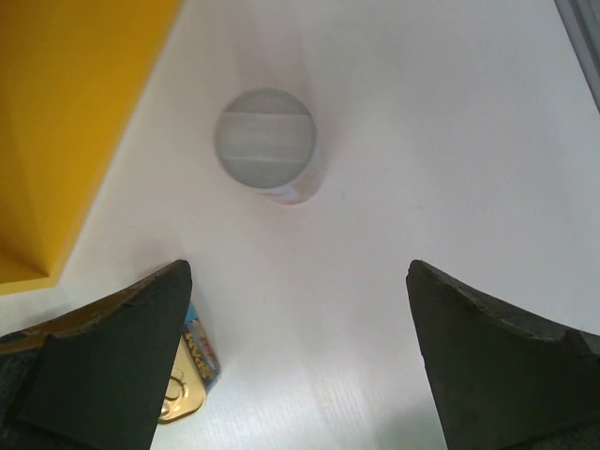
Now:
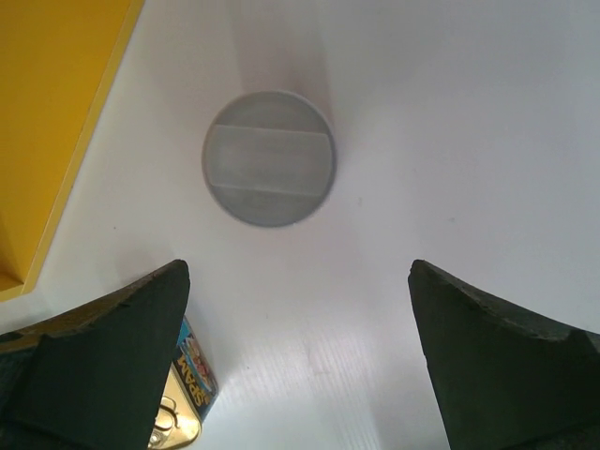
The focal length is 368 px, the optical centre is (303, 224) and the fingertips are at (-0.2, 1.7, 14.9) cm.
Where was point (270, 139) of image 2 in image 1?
[266, 120]
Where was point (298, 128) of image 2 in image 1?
[286, 112]
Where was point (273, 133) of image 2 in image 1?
[268, 116]
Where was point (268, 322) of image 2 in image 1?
[266, 308]
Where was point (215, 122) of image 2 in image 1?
[223, 112]
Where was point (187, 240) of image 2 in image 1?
[196, 233]
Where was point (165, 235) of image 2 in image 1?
[176, 229]
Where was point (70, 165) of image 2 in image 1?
[97, 170]
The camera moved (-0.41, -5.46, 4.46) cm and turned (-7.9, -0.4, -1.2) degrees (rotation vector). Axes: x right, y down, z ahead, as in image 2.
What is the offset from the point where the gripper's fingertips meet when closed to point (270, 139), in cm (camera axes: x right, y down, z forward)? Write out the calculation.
In image 1: (266, 120)
Lens distortion: small
With the camera's turn undone = (266, 120) rotated by (7.9, 0.4, 1.2) degrees = (270, 62)
Shift in y = 62 - 139 = -77 px
Pixels from centre = 62 - 224 = -162 px
Depth = (focal length * move down - pixels from centre * move ahead) / shift = (368 * (-5.46) - (-162) * 4.46) / (-77) = (-2009.28 - (-722.52)) / (-77) = -1286.76 / (-77) = 16.7 cm
Right of the camera = (x - centre x) * depth / focal length = (270 - 303) * 16.7 / 368 = -1.5 cm
Down from the camera = (y - centre y) * depth / focal length = (139 - 224) * 16.7 / 368 = -3.9 cm
From the fingertips = (right, down, depth) - fingertips = (-1.5, -3.9, 16.7) - (-0.2, 1.7, 14.9) = (-1.3, -5.6, 1.8) cm
Between the fingers? no
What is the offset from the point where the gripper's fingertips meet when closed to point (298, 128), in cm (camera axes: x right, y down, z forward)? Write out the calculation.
In image 1: (286, 112)
Lens distortion: small
With the camera's turn undone = (286, 112) rotated by (7.9, 0.4, 1.2) degrees = (291, 53)
Shift in y = 53 - 128 = -75 px
Pixels from centre = 53 - 224 = -171 px
Depth = (focal length * move down - pixels from centre * move ahead) / shift = (368 * (-5.46) - (-171) * 4.46) / (-75) = (-2009.28 - (-762.66)) / (-75) = -1246.62 / (-75) = 16.6 cm
Right of the camera = (x - centre x) * depth / focal length = (298 - 303) * 16.6 / 368 = -0.2 cm
Down from the camera = (y - centre y) * depth / focal length = (128 - 224) * 16.6 / 368 = -4.3 cm
From the fingertips = (right, down, depth) - fingertips = (-0.2, -4.3, 16.6) - (-0.2, 1.7, 14.9) = (0.0, -6.0, 1.7) cm
Between the fingers? no
